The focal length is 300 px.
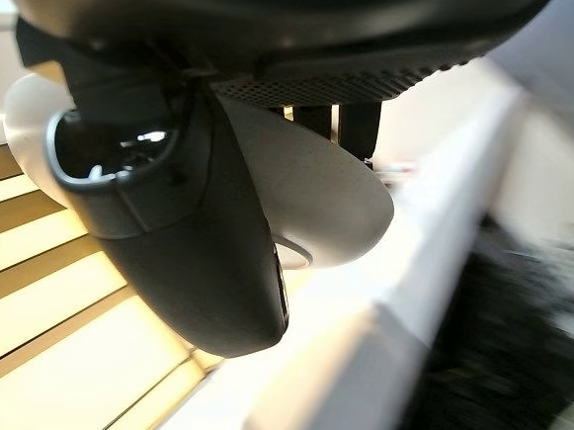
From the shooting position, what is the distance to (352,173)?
104mm

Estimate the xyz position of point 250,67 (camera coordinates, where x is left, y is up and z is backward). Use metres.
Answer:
(0.006, 0.025, -0.053)

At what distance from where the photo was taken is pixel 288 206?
0.097 metres

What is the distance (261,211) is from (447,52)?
0.048 m

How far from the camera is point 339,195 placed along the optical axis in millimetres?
103

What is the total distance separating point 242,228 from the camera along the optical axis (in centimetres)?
6.6

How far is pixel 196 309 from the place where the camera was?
7.0cm

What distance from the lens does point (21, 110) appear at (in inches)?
4.63

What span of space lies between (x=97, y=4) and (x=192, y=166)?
25 mm

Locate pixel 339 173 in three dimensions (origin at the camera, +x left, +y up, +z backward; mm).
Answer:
(-18, 14, -102)

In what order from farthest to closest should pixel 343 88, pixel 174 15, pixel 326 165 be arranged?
pixel 326 165 > pixel 343 88 > pixel 174 15

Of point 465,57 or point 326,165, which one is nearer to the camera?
point 465,57

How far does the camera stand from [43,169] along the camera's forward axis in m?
0.101

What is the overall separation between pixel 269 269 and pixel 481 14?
0.063 m

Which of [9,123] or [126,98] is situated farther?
[9,123]

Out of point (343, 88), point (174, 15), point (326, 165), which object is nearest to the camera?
point (174, 15)

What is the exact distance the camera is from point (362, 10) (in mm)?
45

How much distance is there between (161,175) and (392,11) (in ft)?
0.145

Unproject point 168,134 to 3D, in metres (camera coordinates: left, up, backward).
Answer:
(0.020, 0.014, -0.052)

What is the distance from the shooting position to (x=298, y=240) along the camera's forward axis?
104 mm

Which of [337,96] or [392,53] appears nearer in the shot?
[392,53]

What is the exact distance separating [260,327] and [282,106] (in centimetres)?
6.2

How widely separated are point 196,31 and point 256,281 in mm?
52
